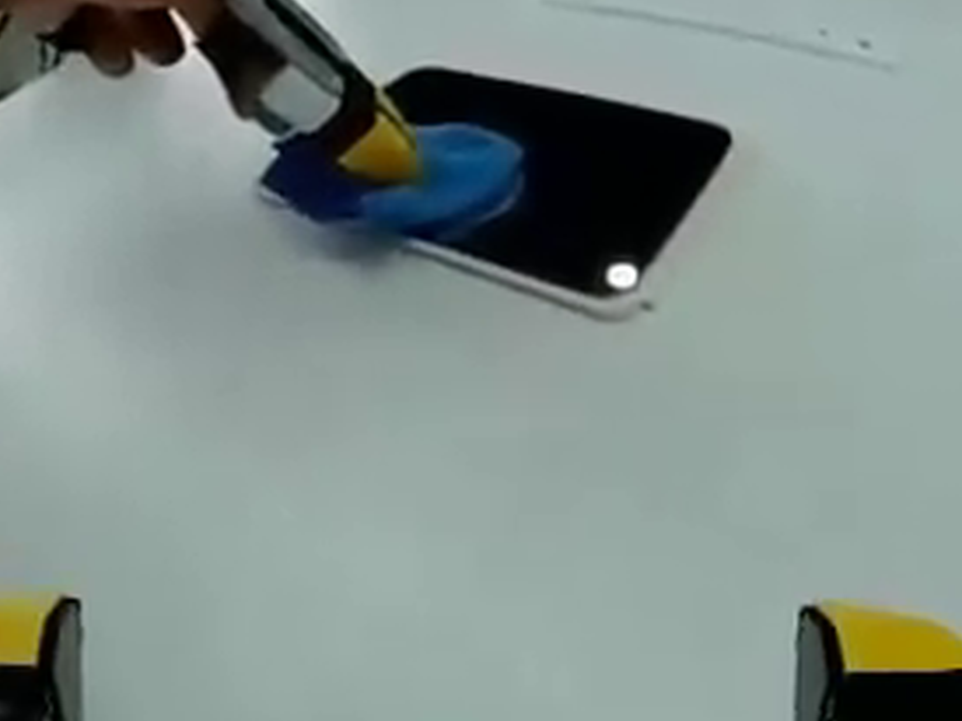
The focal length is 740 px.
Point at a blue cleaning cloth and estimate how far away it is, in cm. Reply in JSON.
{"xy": [474, 166], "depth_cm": 35.2}
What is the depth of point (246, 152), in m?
0.462
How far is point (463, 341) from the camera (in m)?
0.294
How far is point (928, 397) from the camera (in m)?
0.220
